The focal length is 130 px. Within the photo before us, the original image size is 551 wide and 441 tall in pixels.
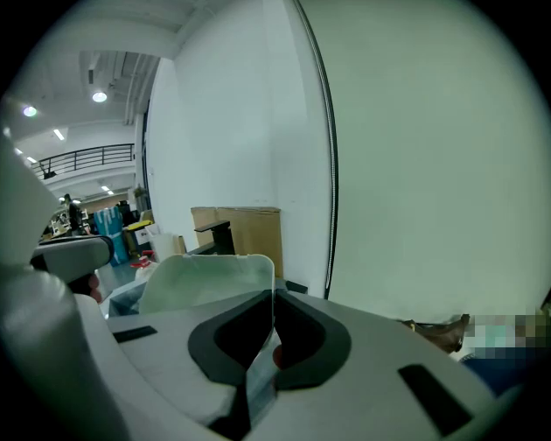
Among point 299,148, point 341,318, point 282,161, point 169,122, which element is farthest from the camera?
point 169,122

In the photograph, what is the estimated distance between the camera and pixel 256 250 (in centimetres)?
43.0

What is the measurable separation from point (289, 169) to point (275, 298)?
28.9 centimetres

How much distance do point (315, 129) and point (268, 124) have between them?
0.141 meters

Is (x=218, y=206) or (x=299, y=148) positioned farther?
(x=218, y=206)

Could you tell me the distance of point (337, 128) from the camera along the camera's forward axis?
0.393 metres

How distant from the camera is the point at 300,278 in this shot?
366mm

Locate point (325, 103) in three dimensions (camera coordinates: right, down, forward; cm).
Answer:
(18.1, -42.1, 36.6)

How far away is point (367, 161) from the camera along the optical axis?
37.4 cm

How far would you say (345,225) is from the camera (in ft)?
1.497

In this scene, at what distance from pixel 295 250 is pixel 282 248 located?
41 mm

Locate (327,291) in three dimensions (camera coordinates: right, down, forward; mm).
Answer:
(241, 331, 545)

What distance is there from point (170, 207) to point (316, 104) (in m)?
1.311

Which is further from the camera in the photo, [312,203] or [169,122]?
[169,122]

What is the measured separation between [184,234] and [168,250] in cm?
31.9

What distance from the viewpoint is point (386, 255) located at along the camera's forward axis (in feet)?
1.291

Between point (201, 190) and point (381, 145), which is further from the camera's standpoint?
point (201, 190)

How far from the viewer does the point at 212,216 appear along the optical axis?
1.812 ft

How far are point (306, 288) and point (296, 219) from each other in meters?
0.186

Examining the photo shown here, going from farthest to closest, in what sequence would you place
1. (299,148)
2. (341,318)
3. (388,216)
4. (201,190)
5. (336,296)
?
(201,190)
(336,296)
(388,216)
(299,148)
(341,318)

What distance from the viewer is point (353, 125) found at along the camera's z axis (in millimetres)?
365

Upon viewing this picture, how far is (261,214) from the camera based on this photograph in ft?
1.244

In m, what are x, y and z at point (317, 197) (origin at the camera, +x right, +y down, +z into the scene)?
(0.107, -0.060, 0.329)
